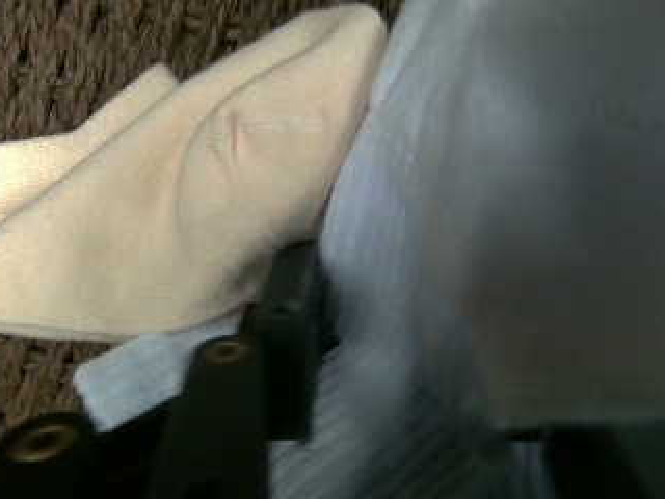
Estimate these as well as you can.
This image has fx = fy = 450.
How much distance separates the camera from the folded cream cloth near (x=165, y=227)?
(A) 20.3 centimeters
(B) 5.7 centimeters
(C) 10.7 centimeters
C
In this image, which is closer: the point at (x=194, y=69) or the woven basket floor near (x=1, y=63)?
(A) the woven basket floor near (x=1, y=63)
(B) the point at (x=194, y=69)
B
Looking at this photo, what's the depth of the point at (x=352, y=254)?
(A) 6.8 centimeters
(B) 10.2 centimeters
B
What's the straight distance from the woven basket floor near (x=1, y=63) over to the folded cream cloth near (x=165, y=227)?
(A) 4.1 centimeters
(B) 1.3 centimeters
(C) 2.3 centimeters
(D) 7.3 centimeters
D
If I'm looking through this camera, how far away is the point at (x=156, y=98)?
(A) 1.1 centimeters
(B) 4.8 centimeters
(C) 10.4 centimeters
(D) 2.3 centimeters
C
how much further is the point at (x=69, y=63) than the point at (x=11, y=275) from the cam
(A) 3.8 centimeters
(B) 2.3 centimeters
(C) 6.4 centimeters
B
